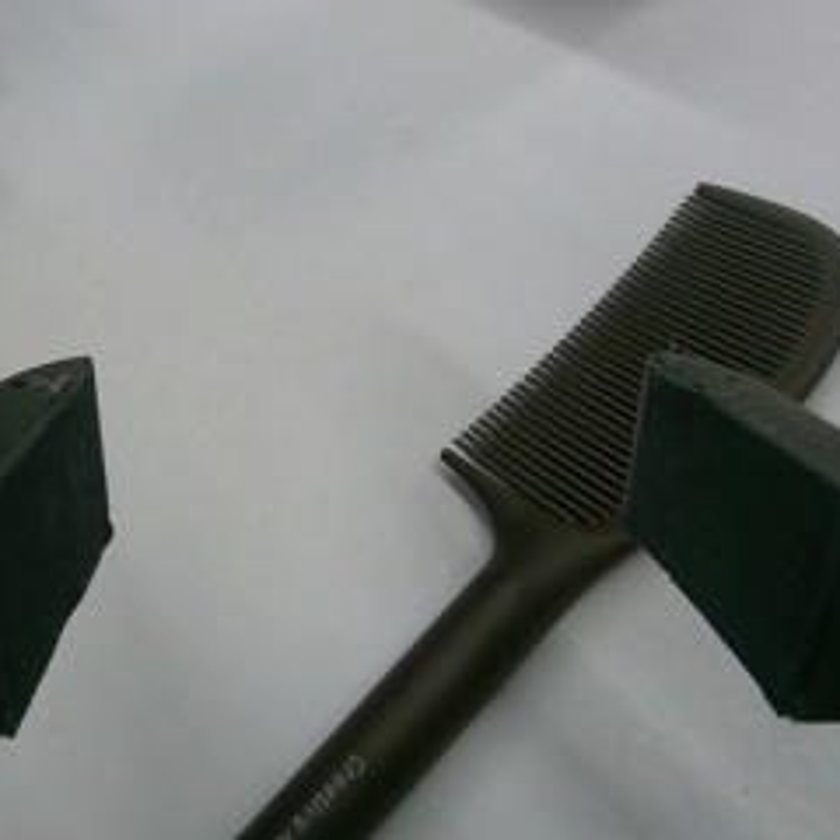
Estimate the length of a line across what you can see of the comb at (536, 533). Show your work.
Physical size ~ 4.6 cm
Opposite edges: (447, 448), (589, 583)
Size in the image = sqrt((589 - 447)**2 + (583 - 448)**2) = 196 px
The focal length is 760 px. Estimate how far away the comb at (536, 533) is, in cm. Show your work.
Depth = focal length * physical size / size in the image = 760 * 4.6 / 196 = 17.8 cm
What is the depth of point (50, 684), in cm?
18.7
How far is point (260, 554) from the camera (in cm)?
18.7
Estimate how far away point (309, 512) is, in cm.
18.9
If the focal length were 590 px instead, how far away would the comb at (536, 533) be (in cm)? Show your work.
Depth = focal length * physical size / size in the image = 590 * 4.6 / 196 = 13.8 cm
